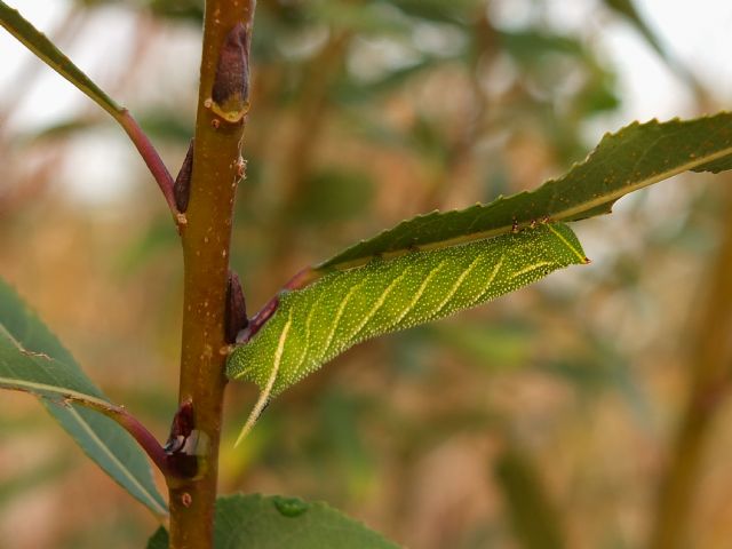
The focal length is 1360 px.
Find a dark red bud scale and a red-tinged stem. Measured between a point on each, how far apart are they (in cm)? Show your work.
Dark red bud scale: at (232, 77), depth ≈ 18.5 cm
Red-tinged stem: at (151, 160), depth ≈ 19.4 cm
Difference across the image ≈ 1.6 cm
Depth difference = 19.4 - 18.5 = 0.9 cm
Total distance = √(difference across the image² + depth difference²) = √(1.6² + 0.9²) = 1.8 cm
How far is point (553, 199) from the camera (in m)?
0.19
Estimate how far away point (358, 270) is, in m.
0.20
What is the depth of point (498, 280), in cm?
19.5
